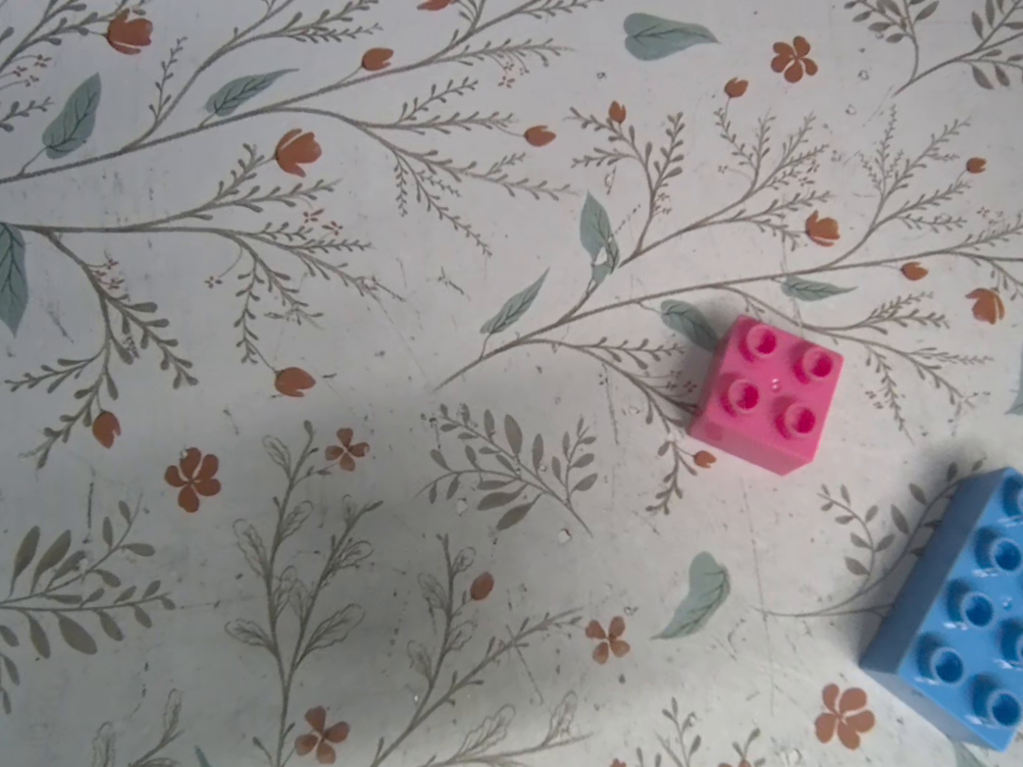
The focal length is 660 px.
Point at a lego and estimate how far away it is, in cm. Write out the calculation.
Pixel: (773, 378)
Edges: (709, 373), (826, 420)
Apparent size = sqrt((826 - 709)^2 + (420 - 373)^2) = 126 px
True size: about 3.3 cm
Distance = focal length * true size / apparent size = 660 * 3.3 / 126 = 17.3 cm
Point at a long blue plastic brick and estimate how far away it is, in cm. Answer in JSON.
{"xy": [962, 651], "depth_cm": 17.0}
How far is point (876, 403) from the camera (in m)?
0.203
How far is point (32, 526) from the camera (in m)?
0.193
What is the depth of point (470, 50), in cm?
22.8
